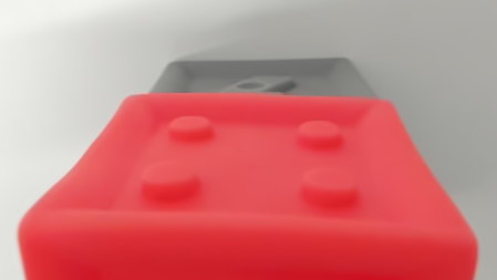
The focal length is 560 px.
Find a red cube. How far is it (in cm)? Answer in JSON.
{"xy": [228, 231], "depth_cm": 6.7}
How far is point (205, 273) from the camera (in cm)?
6.8
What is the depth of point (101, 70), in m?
0.163
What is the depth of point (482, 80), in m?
0.164
